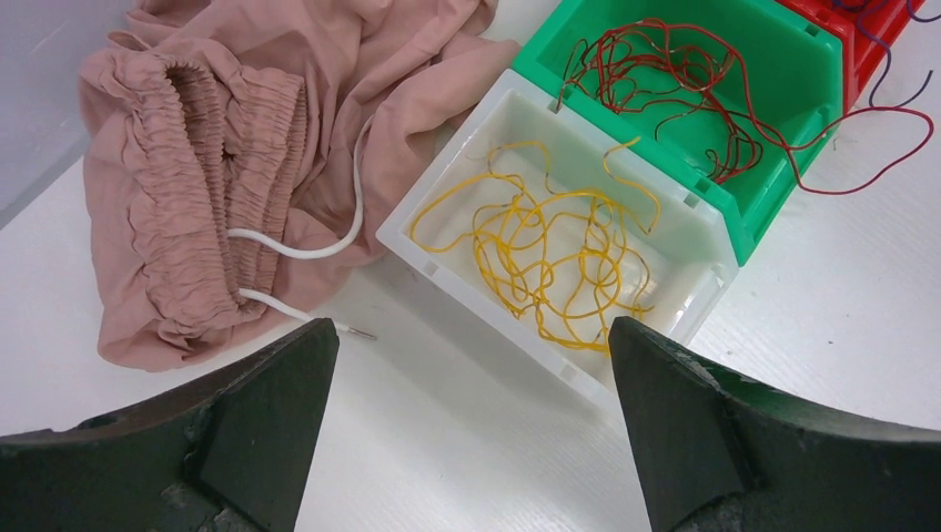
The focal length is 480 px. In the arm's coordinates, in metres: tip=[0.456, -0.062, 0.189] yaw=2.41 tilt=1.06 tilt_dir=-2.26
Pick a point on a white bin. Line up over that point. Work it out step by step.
White bin: at (687, 246)
Going straight down, the gripper lands at: (493, 339)
Offset right in the picture: about 0.118 m
Offset up in the picture: about 0.053 m
Picture right, in the arm's axes = (cos(yaw), sin(yaw)) = (cos(2.41), sin(2.41)) = (-0.744, 0.668)
Picture up, in the arm's axes = (-sin(yaw), cos(yaw)) = (-0.668, -0.744)
Move = offset right * picture right + offset up * picture up = 0.118 * (-0.744, 0.668) + 0.053 * (-0.668, -0.744) = (-0.123, 0.039) m
Goal = tip + move = (0.456, -0.062) + (-0.123, 0.039) = (0.333, -0.023) m
Length of the move = sqrt((-0.123)^2 + 0.039^2) = 0.129 m
Lined up to begin with (within 0.02 m)? 0.129 >= 0.02, so no
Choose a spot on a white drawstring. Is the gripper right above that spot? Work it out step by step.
White drawstring: at (236, 233)
Going straight down, the gripper lands at: (493, 339)
Offset right in the picture: about -0.147 m
Offset up in the picture: about 0.060 m
Picture right, in the arm's axes = (cos(yaw), sin(yaw)) = (cos(2.41), sin(2.41)) = (-0.744, 0.668)
Picture up, in the arm's axes = (-sin(yaw), cos(yaw)) = (-0.668, -0.744)
Move = offset right * picture right + offset up * picture up = -0.147 * (-0.744, 0.668) + 0.060 * (-0.668, -0.744) = (0.069, -0.143) m
Goal = tip + move = (0.456, -0.062) + (0.069, -0.143) = (0.525, -0.205) m
Length of the move = sqrt(0.069^2 + (-0.143)^2) = 0.159 m
Lined up (within 0.02 m)? 0.159 >= 0.02, so no
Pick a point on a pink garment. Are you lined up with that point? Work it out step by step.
Pink garment: at (233, 93)
Going straight down, the gripper lands at: (493, 339)
Offset right in the picture: about -0.151 m
Offset up in the picture: about 0.144 m
Picture right, in the arm's axes = (cos(yaw), sin(yaw)) = (cos(2.41), sin(2.41)) = (-0.744, 0.668)
Picture up, in the arm's axes = (-sin(yaw), cos(yaw)) = (-0.668, -0.744)
Move = offset right * picture right + offset up * picture up = -0.151 * (-0.744, 0.668) + 0.144 * (-0.668, -0.744) = (0.016, -0.208) m
Goal = tip + move = (0.456, -0.062) + (0.016, -0.208) = (0.472, -0.270) m
Length of the move = sqrt(0.016^2 + (-0.208)^2) = 0.209 m
Lined up (within 0.02 m)? 0.209 >= 0.02, so no
